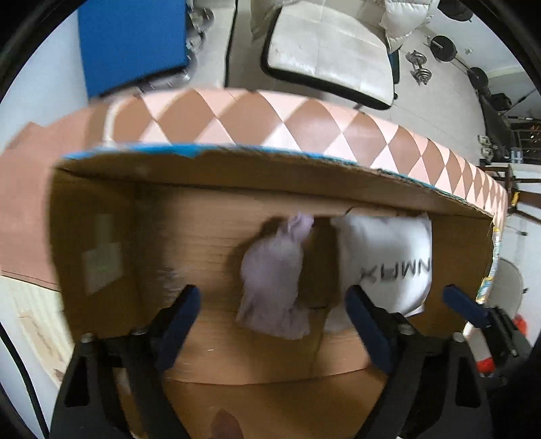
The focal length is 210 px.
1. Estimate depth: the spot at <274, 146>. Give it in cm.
17.9 centimeters
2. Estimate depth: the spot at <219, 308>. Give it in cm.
19.7 centimeters
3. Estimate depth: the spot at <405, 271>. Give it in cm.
15.5 centimeters
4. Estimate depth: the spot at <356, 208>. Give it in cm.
19.8 centimeters
